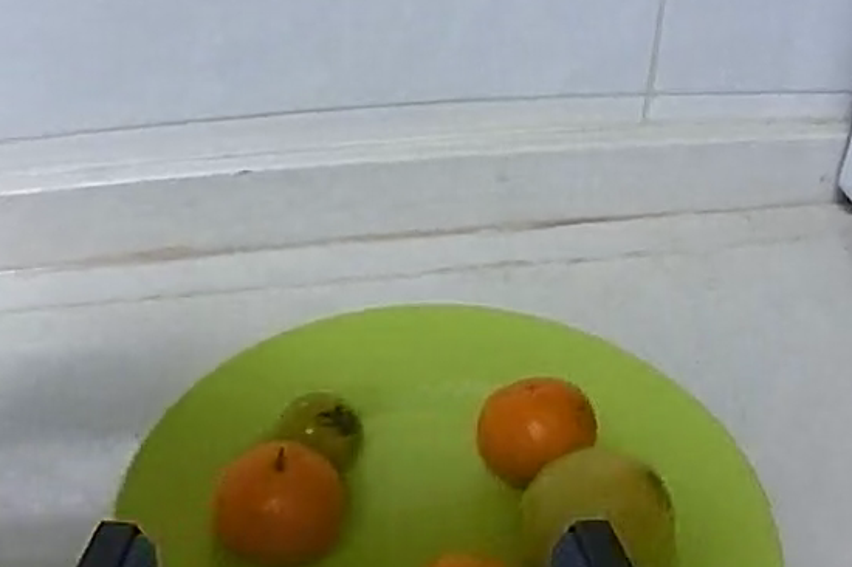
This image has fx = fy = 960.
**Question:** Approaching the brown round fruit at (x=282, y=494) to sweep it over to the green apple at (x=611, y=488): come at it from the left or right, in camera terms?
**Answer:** left

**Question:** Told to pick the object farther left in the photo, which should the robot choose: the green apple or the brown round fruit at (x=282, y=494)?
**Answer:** the brown round fruit

